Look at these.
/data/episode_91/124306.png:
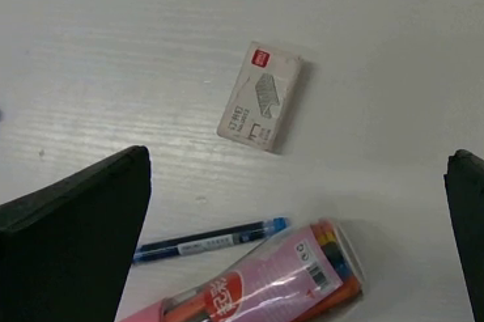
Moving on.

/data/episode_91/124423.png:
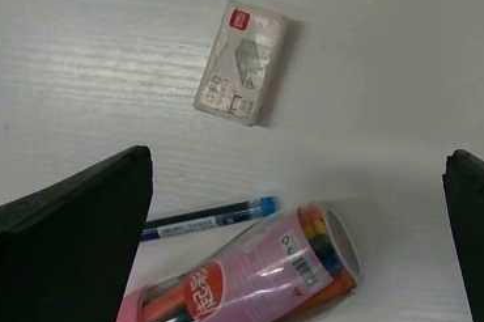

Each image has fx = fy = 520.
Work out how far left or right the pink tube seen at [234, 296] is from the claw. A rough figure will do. 3 cm left
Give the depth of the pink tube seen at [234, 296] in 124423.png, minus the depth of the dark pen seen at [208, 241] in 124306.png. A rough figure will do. -6 cm
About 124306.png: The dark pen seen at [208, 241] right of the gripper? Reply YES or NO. NO
